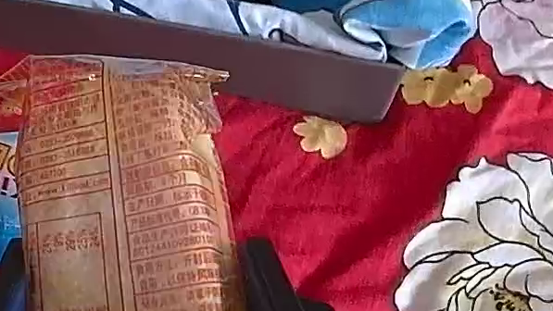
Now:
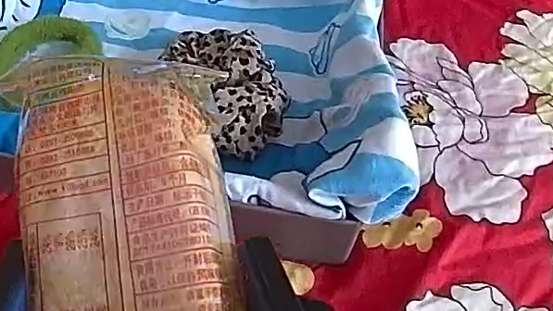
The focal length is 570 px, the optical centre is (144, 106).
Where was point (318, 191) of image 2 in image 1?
[355, 21]
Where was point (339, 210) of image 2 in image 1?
[380, 49]
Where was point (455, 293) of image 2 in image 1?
[512, 163]
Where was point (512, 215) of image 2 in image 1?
out of view
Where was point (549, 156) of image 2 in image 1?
out of view
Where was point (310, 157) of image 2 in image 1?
out of view
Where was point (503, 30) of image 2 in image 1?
out of view
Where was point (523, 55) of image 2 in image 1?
out of view
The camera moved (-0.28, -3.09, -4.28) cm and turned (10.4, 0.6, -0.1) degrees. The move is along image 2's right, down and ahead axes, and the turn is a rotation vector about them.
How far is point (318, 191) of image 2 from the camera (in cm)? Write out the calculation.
Match in image 1: (355, 21)
Lens distortion: too large to triangulate
Depth ≈ 23.2 cm
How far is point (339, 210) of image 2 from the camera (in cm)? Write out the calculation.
Match in image 1: (380, 49)
Lens distortion: too large to triangulate
Depth ≈ 23.2 cm
